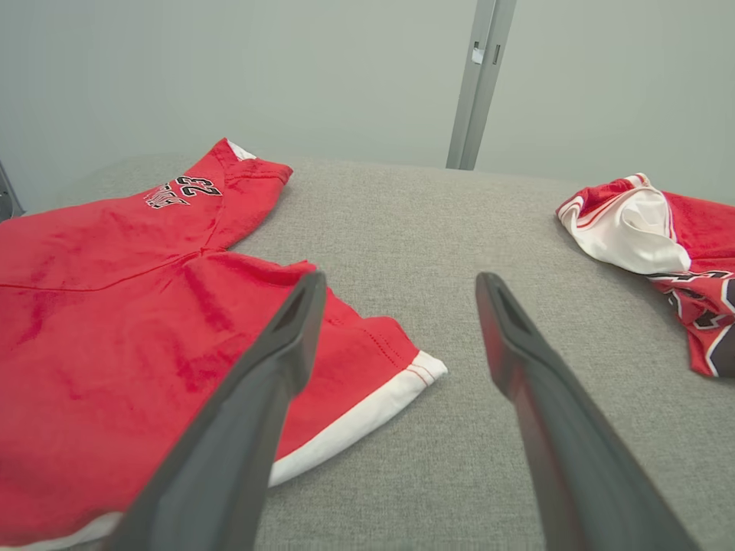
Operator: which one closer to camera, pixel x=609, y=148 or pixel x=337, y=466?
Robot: Pixel x=337, y=466
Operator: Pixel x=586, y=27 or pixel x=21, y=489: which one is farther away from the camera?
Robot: Pixel x=586, y=27
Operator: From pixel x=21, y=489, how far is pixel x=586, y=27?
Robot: 94.2 centimeters
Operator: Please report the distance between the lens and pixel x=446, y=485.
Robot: 18.9 centimeters
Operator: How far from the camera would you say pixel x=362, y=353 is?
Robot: 21.6 centimeters
